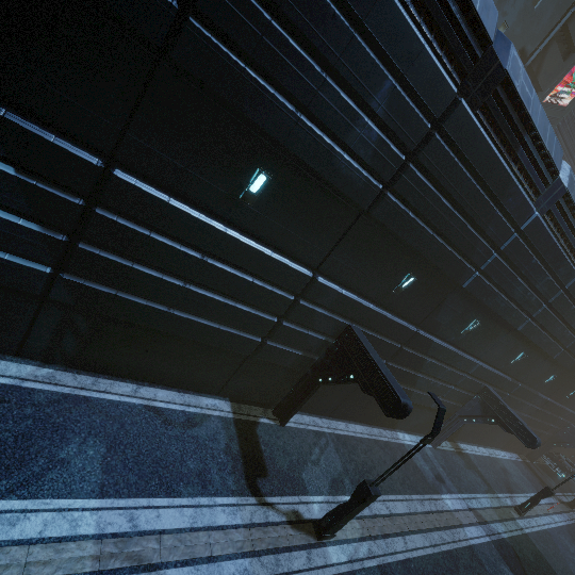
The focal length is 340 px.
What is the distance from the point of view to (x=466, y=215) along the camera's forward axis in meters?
11.0

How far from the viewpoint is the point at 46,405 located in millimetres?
8681

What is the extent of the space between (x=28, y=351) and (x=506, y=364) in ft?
70.7

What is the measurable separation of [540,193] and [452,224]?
417cm

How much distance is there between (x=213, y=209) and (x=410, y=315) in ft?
29.0

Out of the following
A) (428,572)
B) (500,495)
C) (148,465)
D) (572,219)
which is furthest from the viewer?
(500,495)

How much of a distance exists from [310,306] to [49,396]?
297 inches

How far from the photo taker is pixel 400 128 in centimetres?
860

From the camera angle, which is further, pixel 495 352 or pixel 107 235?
pixel 495 352

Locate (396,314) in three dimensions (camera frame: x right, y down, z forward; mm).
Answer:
(4377, 1104, 13407)

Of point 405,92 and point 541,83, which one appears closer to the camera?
point 405,92

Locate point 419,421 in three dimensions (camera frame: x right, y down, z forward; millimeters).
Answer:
(7664, 7787, 19220)

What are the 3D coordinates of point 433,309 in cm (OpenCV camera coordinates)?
(601, 91, 1369)

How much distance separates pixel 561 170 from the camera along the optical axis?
1252cm

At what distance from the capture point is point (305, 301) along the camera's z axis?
36.2 ft

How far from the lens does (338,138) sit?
8.32m

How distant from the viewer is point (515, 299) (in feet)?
48.3

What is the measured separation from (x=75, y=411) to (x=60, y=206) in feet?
17.2

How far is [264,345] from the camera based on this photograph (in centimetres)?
1151

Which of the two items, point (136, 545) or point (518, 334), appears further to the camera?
point (518, 334)

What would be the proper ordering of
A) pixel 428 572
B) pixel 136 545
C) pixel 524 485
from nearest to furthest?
pixel 136 545, pixel 428 572, pixel 524 485

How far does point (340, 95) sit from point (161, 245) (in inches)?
213

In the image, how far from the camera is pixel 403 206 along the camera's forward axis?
10.0 m
